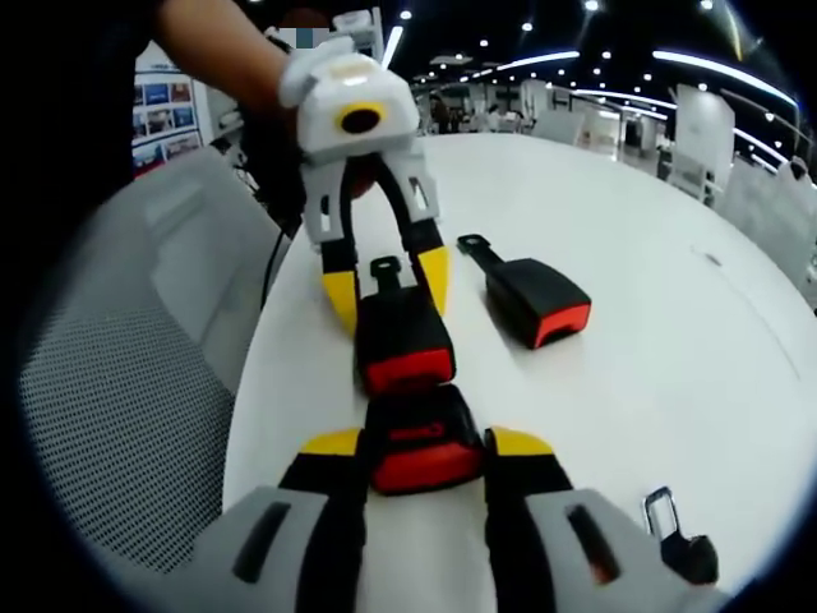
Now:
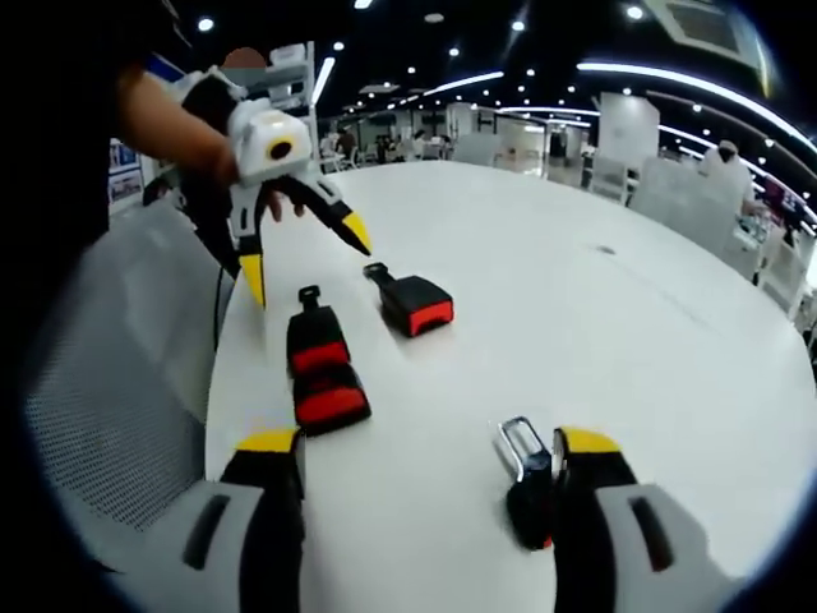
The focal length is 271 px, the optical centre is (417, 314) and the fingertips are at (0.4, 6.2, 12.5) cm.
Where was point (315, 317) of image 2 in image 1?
[397, 305]
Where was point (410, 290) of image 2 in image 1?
[532, 281]
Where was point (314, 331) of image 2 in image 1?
[398, 332]
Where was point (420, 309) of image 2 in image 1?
[552, 313]
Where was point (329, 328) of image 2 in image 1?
[421, 327]
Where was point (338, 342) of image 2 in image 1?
[438, 351]
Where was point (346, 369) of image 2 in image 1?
[450, 400]
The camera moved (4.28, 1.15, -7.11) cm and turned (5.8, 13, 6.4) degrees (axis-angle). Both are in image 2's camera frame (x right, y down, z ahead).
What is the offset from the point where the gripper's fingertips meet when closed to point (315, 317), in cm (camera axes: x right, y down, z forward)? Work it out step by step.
Same point in image 1: (397, 305)
Lens distortion: too large to triangulate
Depth ~ 22.7 cm
Right of the camera ~ -8.9 cm
Down from the camera ~ 0.2 cm
From the fingertips = (right, down, depth) - fingertips = (-8.9, 0.2, 22.7) - (0.4, 6.2, 12.5) = (-9.3, -6.0, 10.2) cm
If I closed now, would that point be between the fingertips? no
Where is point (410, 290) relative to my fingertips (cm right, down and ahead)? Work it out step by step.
Same point in image 1: (532, 281)
Lens distortion: too large to triangulate
Depth ~ 25.4 cm
Right of the camera = (x - centre x) * depth / focal length = (410 - 417) * 25.4 / 271 = -0.7 cm
Down from the camera = (y - centre y) * depth / focal length = (290 - 314) * 25.4 / 271 = -2.2 cm
From the fingertips = (right, down, depth) - fingertips = (-0.7, -2.2, 25.4) - (0.4, 6.2, 12.5) = (-1.1, -8.4, 12.9) cm
If I closed now, would that point be between the fingertips? no
